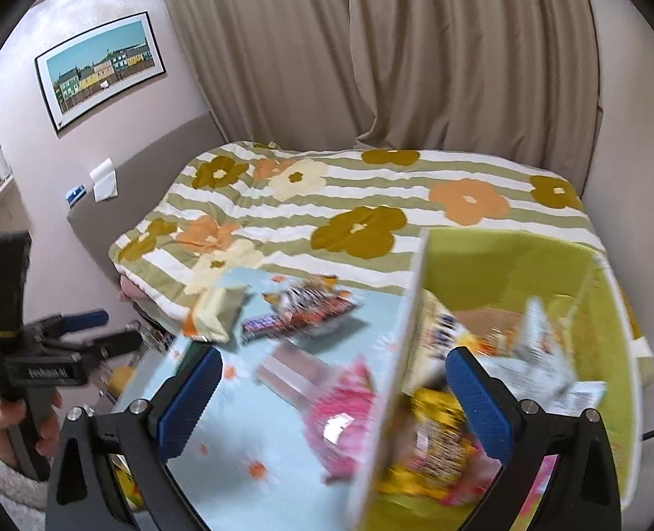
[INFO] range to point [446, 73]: 90 cm.
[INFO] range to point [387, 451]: 19 cm.
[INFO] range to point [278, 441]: 27 cm.
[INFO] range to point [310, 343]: 37 cm.
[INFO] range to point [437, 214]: 79 cm.
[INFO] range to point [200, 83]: 125 cm.
